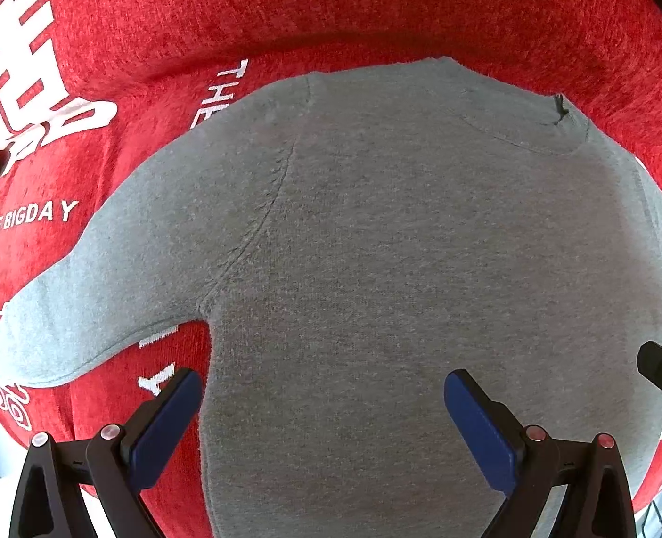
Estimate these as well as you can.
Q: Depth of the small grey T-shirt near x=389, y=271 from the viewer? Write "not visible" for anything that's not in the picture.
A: Approx. 158 mm
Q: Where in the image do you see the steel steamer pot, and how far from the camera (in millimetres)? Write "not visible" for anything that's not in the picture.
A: not visible
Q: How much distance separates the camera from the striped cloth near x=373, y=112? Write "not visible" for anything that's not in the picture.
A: not visible
